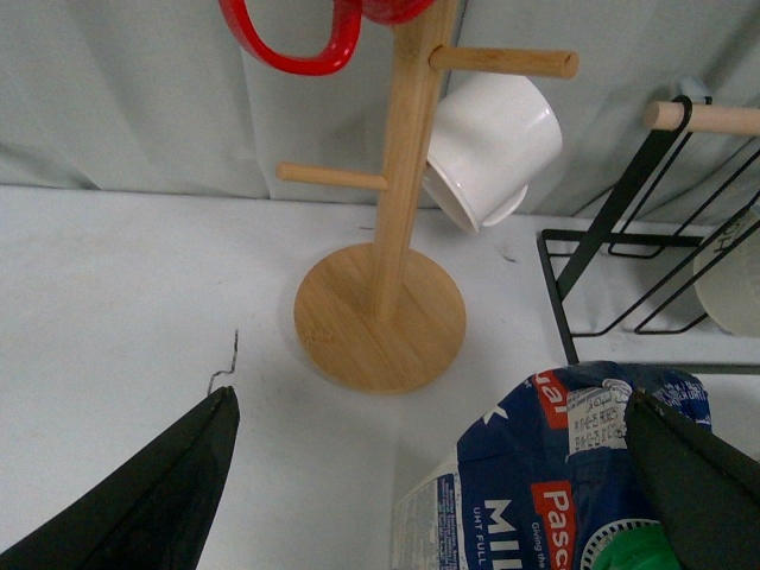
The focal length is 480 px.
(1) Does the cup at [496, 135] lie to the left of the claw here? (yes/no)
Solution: no
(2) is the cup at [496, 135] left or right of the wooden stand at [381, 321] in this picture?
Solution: right
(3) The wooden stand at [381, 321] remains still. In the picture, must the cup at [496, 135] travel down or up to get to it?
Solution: down
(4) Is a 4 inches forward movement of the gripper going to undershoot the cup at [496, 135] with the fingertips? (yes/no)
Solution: yes
